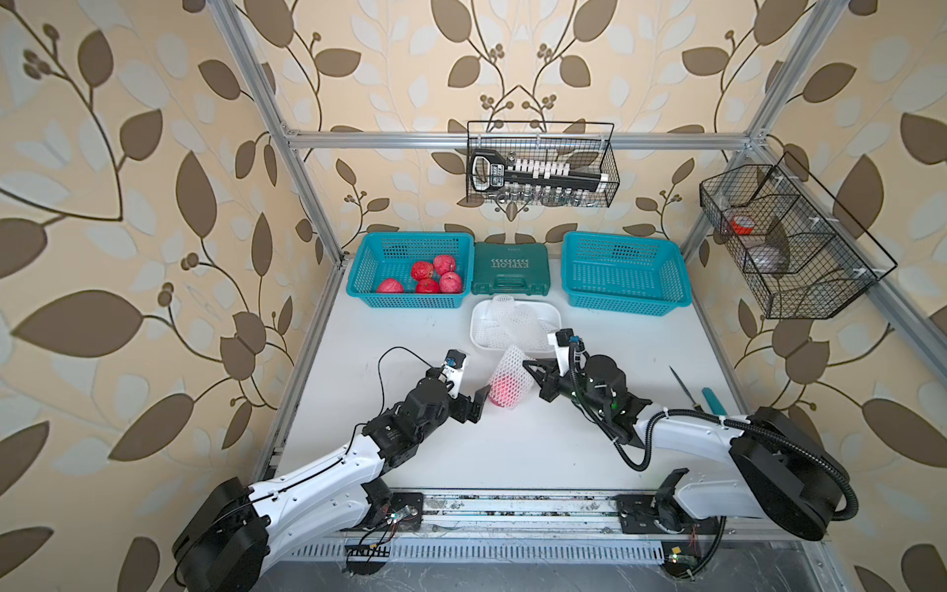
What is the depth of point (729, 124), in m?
0.918
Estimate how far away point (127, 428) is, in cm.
55.7
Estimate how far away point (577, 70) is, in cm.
82.3
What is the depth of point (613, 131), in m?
0.892
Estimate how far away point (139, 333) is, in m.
0.572
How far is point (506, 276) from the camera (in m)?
1.119
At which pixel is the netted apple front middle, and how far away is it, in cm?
(422, 270), 112.0 cm
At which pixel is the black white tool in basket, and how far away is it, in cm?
(514, 179), 87.1 cm
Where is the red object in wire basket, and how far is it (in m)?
(742, 225), 0.822 m
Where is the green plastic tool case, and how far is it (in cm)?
(498, 268), 114.0 cm
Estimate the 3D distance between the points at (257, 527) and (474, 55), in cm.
92.0
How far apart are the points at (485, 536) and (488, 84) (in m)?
0.985
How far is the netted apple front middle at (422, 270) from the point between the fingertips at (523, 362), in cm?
47.0
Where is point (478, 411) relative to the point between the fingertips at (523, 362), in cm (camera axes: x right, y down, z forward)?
-10.0, 8.2, -8.8
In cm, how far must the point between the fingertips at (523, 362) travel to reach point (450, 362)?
19.7
